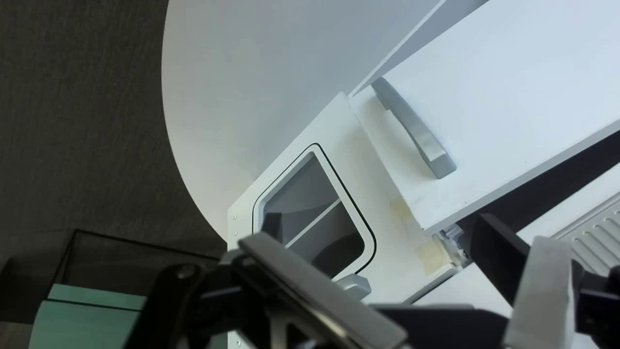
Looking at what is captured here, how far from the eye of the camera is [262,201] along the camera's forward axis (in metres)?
0.488

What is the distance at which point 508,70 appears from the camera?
252 mm

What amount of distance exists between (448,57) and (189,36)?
0.982ft

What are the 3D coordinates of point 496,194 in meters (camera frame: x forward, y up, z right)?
(0.205, -0.010, 0.107)

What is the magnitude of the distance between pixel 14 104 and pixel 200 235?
0.847m

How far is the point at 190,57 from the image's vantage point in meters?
0.442

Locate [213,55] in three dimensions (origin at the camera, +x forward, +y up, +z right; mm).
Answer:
(445, 152, -123)

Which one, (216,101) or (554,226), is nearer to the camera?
(554,226)

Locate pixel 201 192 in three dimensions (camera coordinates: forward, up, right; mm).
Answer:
(582, -26, -181)

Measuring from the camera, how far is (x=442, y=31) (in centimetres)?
45.2

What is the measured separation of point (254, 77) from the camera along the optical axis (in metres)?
0.471

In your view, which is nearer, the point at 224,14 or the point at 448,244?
the point at 448,244

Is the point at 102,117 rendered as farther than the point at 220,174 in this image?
Yes

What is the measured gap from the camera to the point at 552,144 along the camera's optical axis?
0.201 meters

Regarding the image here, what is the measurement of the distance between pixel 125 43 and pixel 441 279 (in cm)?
118.2

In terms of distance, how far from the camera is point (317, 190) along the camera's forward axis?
419 millimetres

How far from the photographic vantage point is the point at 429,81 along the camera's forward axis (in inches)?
11.56

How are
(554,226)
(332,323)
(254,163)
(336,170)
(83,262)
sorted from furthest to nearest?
(83,262), (254,163), (336,170), (554,226), (332,323)

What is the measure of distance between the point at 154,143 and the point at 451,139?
128.7 cm

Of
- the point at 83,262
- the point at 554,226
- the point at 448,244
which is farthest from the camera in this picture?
the point at 83,262

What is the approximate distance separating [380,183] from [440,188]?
0.103 m

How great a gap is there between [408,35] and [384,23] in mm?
35

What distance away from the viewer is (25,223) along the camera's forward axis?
1448mm
